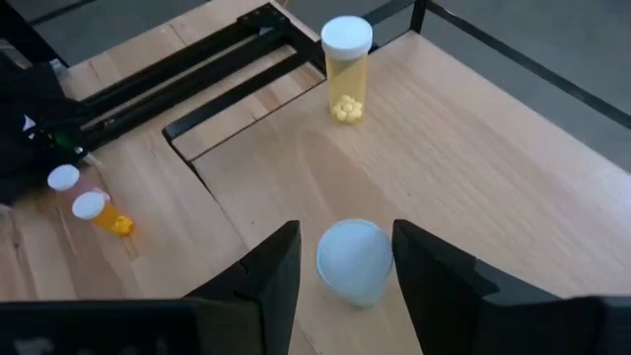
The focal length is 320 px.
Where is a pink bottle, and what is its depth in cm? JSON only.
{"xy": [69, 182], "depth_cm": 31.6}
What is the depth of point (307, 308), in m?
0.16
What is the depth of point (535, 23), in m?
1.71
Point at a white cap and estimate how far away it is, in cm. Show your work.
Position in the image: (347, 31)
Opposite edges: (321, 37), (372, 37)
Apparent size = 372 - 321 = 51 px
Real size ≈ 2.6 cm
Distance = focal length × real size / apparent size = 320 × 2.6 / 51 = 16.3 cm
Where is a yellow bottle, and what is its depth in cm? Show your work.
Position in the image: (95, 210)
Opposite edges: (75, 199), (133, 224)
Apparent size = √((133 - 75)² + (224 - 199)²) = 63 px
Real size ≈ 6.2 cm
Distance = focal length × real size / apparent size = 320 × 6.2 / 63 = 31.5 cm
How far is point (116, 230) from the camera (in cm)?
33.7
